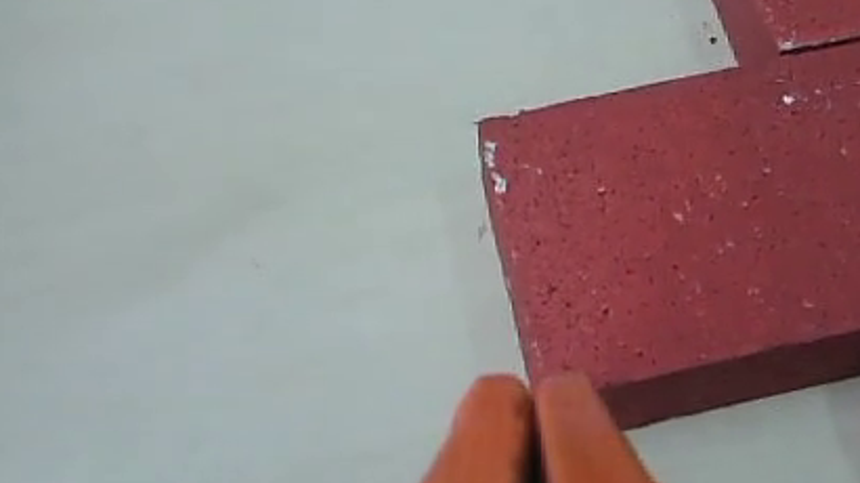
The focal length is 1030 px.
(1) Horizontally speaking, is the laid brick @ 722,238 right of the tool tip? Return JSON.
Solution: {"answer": true}
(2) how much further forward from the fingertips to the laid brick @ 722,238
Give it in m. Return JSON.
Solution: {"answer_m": 0.247}
